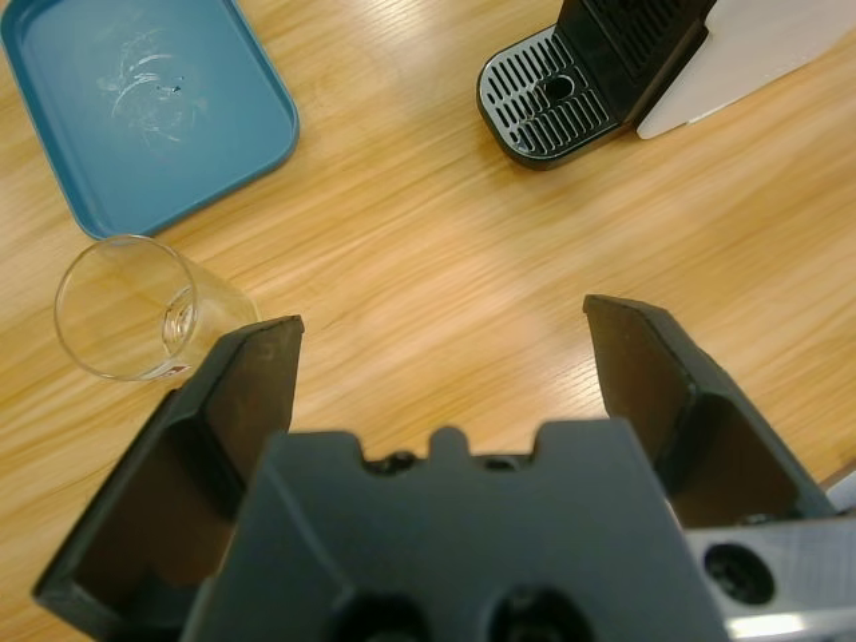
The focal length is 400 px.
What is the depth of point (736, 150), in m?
0.288
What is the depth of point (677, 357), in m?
0.083
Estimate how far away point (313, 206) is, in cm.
28.1
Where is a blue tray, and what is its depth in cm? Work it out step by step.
Pixel: (147, 107)
Edge pixels: (37, 137), (255, 38)
Apparent size = sqrt((255 - 37)^2 + (137 - 38)^2) = 239 px
Actual size: about 17.3 cm
Distance from the camera = focal length * actual size / apparent size = 400 * 17.3 / 239 = 29.0 cm
